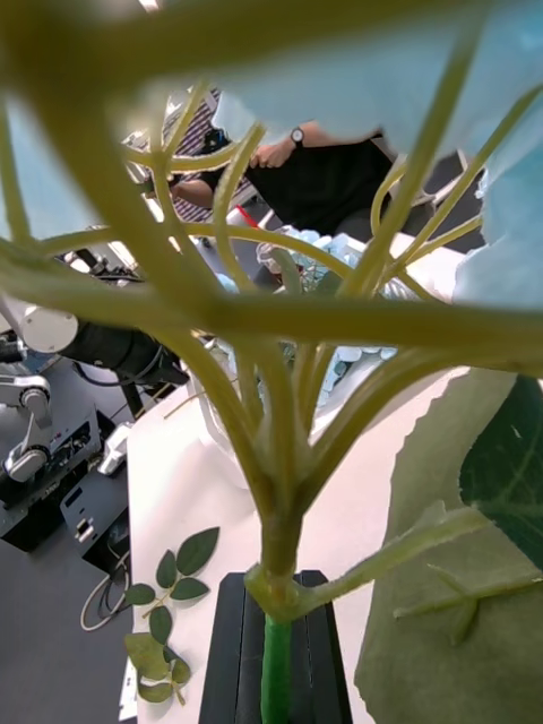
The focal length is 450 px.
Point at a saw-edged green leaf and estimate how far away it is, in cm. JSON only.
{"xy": [195, 551], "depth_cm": 61.1}
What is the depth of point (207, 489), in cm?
70.3
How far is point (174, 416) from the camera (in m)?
0.918
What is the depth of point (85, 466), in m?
2.325
